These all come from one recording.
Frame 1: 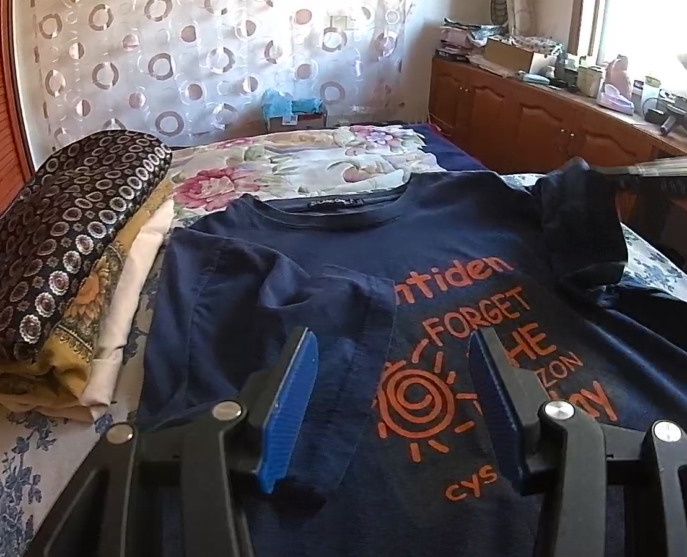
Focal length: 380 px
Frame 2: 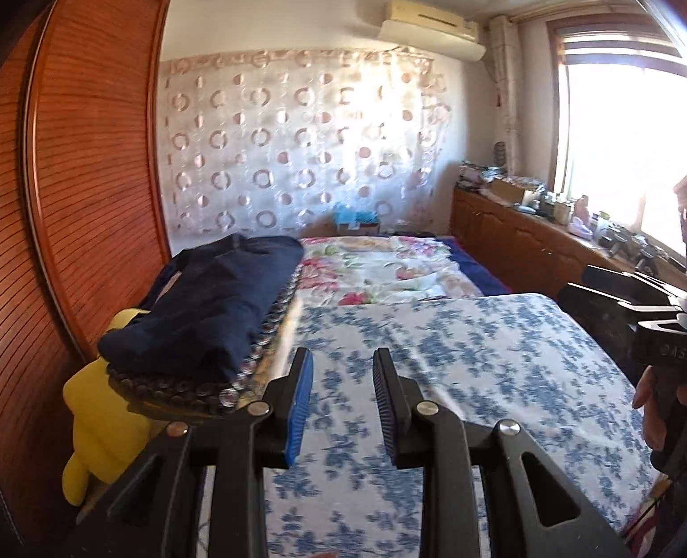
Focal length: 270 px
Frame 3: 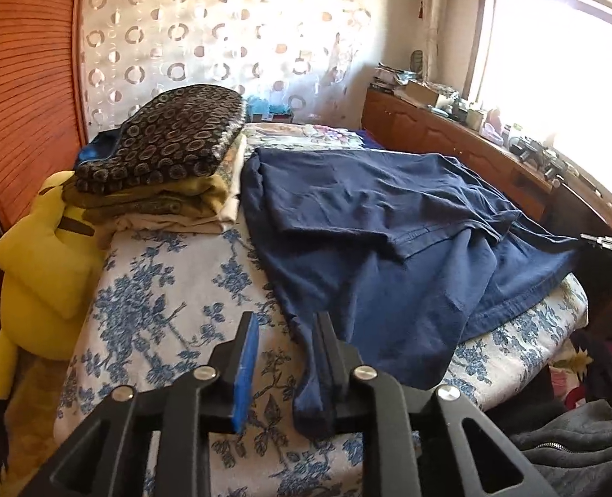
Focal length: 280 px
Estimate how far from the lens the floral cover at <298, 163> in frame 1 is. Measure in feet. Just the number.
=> 3.9
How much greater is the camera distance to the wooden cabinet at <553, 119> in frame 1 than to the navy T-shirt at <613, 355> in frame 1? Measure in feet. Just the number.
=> 3.6
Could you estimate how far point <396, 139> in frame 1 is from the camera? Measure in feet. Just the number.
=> 4.5
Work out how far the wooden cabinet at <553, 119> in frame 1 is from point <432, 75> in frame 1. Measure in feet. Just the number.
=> 3.3
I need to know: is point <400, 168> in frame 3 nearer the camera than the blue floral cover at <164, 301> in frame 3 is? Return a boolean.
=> False
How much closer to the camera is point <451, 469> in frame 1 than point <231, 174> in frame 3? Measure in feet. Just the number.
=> 0.3
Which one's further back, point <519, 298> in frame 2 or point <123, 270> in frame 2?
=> point <123, 270> in frame 2
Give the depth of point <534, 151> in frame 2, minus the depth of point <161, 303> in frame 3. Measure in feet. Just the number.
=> 4.5
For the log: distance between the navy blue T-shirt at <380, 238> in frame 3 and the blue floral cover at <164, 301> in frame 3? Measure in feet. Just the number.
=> 0.7
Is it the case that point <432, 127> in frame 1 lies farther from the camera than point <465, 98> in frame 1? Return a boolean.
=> False
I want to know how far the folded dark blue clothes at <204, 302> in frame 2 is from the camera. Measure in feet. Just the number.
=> 0.8
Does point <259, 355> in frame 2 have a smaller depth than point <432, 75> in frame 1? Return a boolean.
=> True
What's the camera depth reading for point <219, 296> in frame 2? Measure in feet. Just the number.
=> 0.8
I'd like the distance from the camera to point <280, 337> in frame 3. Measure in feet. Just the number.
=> 0.6
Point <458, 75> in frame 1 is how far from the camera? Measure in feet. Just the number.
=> 6.0
